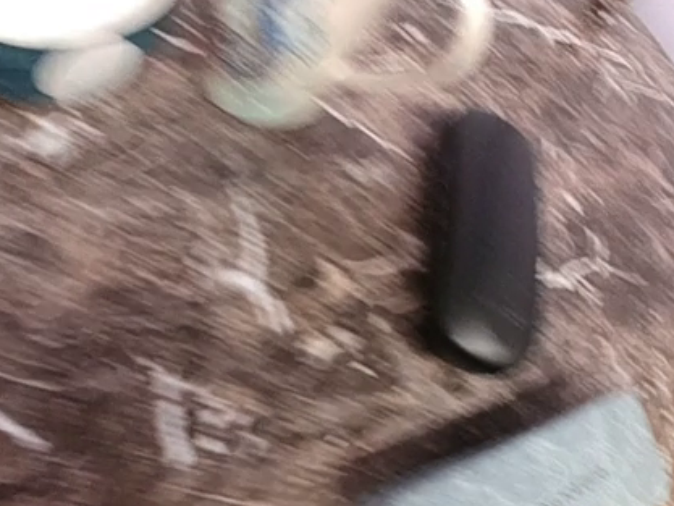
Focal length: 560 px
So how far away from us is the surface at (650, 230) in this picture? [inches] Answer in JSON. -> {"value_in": 15.3}
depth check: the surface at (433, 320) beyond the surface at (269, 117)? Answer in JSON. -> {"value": false}
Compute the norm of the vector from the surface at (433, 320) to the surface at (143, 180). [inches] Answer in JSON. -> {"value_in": 5.8}
